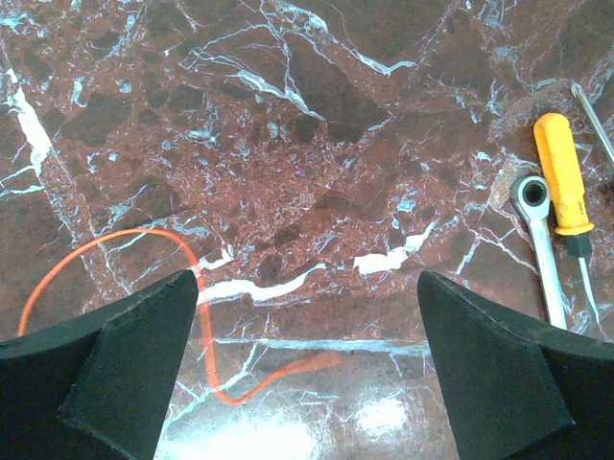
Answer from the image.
**can u tell if the wrench is left or right of gripper
Use a full sentence.**
With the gripper as reference, the wrench sits to the right.

**How far apart are the fingertips and the yellow-handled screwdriver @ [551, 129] in centimetres? Use a full sentence.**
The distance from the fingertips to the yellow-handled screwdriver is 18.0 centimetres.

**Forward gap along the gripper's axis between gripper tips and the wrench in centimetres? Use a full sentence.**
Along the gripper's pointing direction, the wrench lies ahead of the fingertips by 8.5 centimetres.

